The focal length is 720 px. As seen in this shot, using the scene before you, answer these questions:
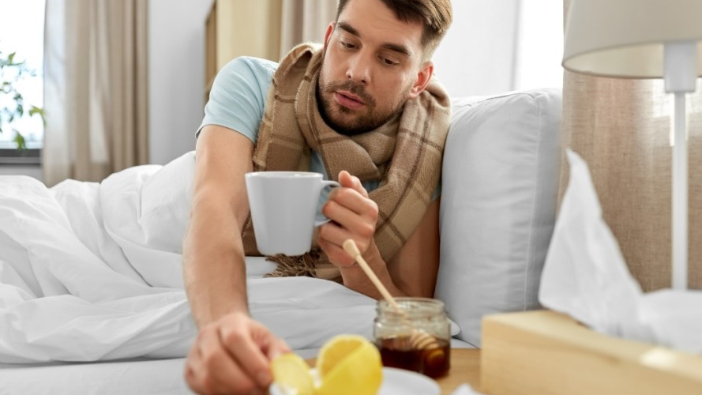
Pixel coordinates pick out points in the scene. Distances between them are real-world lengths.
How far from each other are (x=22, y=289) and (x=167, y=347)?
40 centimetres

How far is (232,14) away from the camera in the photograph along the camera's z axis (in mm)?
3427

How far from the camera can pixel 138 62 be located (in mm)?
4108

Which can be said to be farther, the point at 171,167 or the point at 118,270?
the point at 171,167

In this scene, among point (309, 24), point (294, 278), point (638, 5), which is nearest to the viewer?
point (638, 5)

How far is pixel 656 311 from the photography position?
0.64 meters

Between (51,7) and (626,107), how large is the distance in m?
3.70

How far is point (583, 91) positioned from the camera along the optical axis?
107 cm

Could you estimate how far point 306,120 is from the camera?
56.8 inches

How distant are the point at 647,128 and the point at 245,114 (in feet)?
2.56

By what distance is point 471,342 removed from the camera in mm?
1194

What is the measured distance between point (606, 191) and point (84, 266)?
94cm

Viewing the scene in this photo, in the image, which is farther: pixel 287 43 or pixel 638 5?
pixel 287 43

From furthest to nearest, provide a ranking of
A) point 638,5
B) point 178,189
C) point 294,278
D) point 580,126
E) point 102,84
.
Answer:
point 102,84
point 178,189
point 294,278
point 580,126
point 638,5

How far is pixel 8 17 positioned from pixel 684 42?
13.8ft

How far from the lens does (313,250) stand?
56.8 inches

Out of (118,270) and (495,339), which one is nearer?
(495,339)

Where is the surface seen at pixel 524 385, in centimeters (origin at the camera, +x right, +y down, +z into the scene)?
(17, 18, 69)

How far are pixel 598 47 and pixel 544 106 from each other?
47cm

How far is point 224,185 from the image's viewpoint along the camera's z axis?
1.27 m

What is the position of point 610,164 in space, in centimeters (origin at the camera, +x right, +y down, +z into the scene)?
(38, -5, 107)

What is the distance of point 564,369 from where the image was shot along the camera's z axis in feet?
2.12

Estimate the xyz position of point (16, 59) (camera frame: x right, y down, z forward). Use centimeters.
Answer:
(-190, -78, 411)
